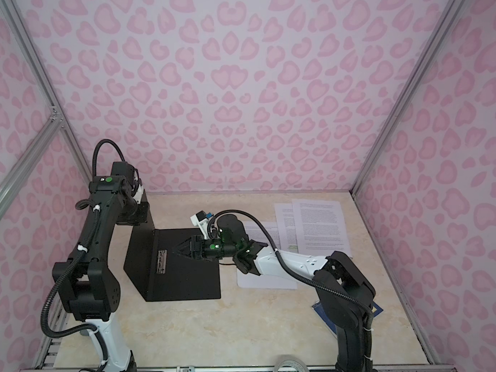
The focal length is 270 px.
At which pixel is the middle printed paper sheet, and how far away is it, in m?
(288, 236), 1.079 m
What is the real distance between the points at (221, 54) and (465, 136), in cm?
73.4
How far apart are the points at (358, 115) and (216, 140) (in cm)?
53.1
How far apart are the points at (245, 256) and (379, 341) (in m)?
0.53
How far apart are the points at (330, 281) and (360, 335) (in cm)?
15.6
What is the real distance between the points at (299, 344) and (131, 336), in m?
0.52
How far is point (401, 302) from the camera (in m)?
0.95
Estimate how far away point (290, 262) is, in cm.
59.5
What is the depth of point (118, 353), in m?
0.61
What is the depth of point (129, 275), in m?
0.76
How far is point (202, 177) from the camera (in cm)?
120.0
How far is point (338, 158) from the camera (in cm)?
113.3
